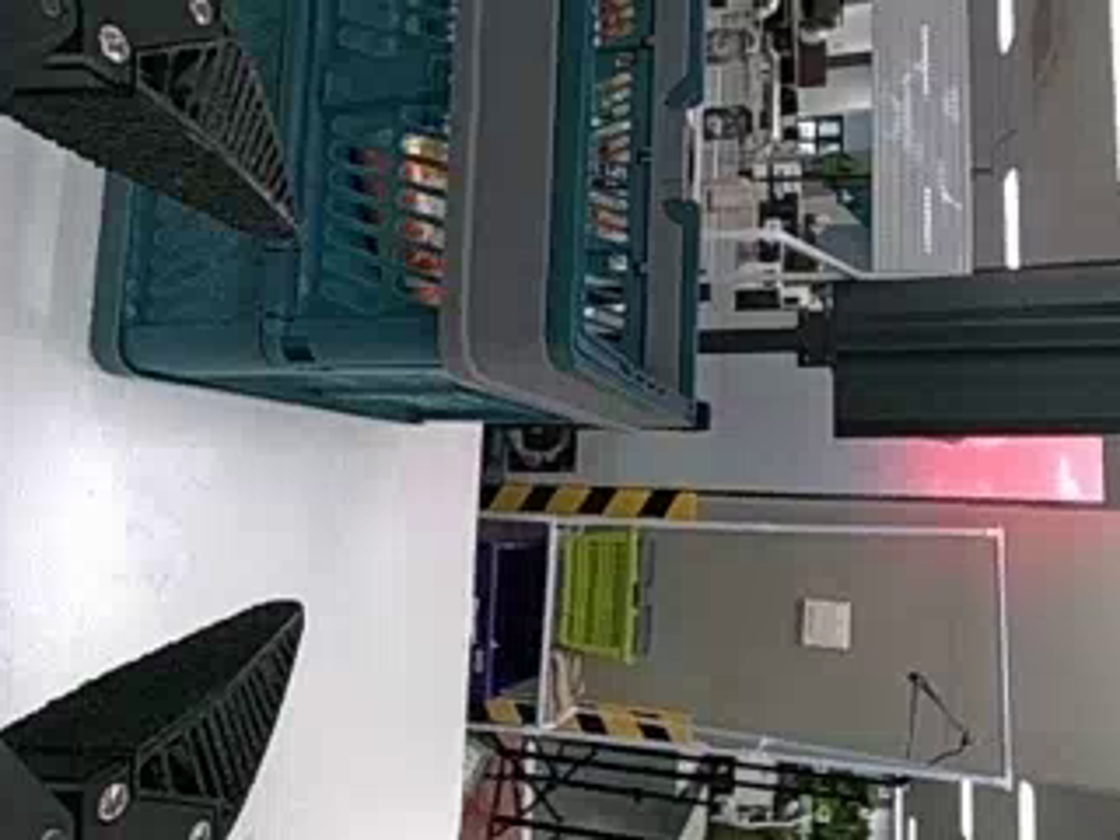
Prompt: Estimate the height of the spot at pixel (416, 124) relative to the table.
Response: Approx. 15.3 centimetres.

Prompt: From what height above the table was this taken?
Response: Approx. 34.0 centimetres.

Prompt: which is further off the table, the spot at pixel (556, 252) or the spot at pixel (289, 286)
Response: The spot at pixel (556, 252).

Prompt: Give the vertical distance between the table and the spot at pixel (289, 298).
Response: Approx. 10.5 centimetres.

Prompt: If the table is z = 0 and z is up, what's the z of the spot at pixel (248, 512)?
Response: Approx. 0.0 centimetres.

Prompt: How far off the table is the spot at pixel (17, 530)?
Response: Approx. 0.0 centimetres.

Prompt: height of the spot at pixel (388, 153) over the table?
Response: Approx. 13.7 centimetres.

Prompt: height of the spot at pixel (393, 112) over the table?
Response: Approx. 14.2 centimetres.

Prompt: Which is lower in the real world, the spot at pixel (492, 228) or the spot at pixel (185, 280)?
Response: The spot at pixel (185, 280).

